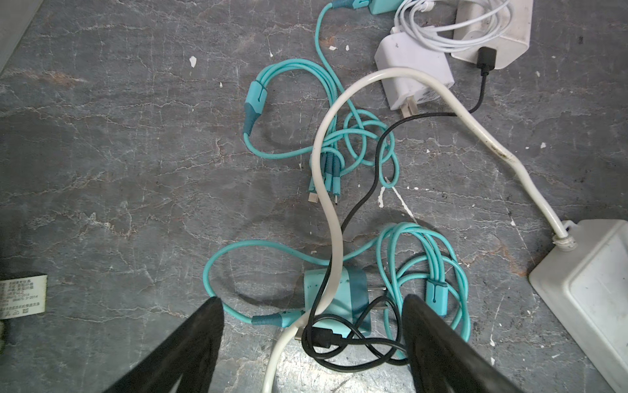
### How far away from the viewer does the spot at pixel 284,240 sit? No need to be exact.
0.18 metres.

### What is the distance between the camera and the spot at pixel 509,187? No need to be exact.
0.20 metres.

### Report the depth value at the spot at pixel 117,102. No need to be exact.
0.19 metres.

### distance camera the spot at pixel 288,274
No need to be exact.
0.18 metres.

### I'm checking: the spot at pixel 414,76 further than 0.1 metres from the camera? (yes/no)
Yes.

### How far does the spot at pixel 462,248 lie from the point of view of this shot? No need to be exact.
0.19 metres.

